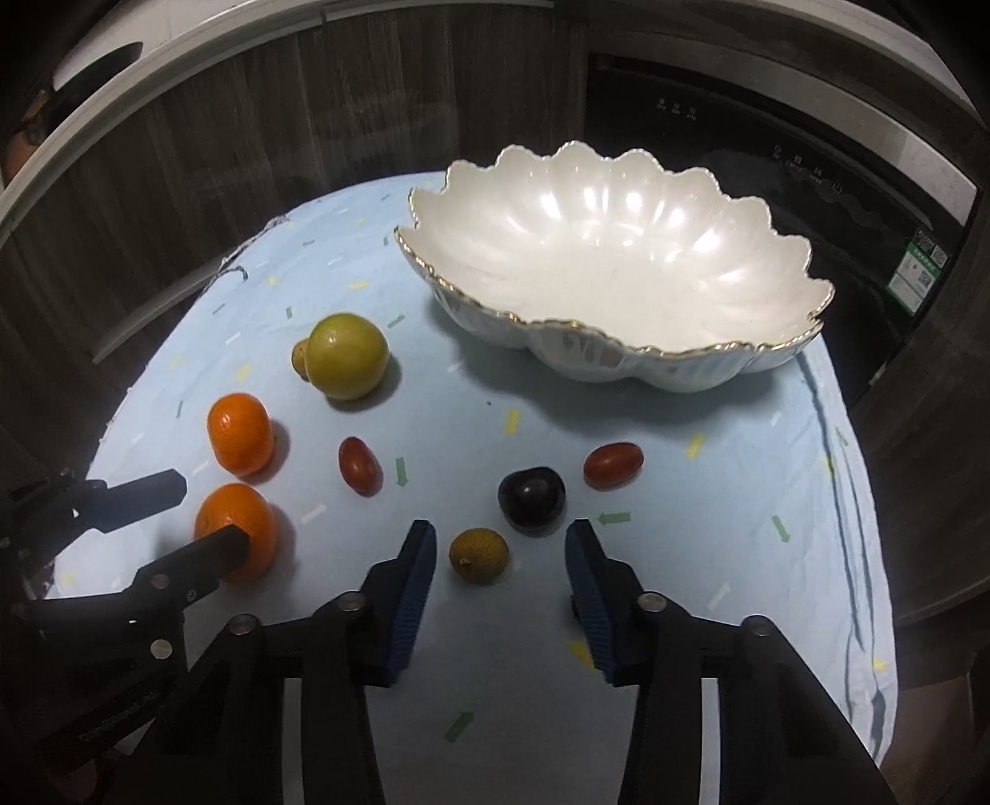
The yellow-green round citrus at (346, 353) vs the small brownish-yellow round fruit at (477, 555): smaller in real life is the small brownish-yellow round fruit.
The red oval cherry tomato at (612, 465) sits, compared with the yellow-green round citrus at (346, 353), to the right in the photo.
Since the white scalloped gold-rimmed ceramic bowl at (619, 365) won't move, the yellow-green round citrus at (346, 353) must go to the right in the image to meet it.
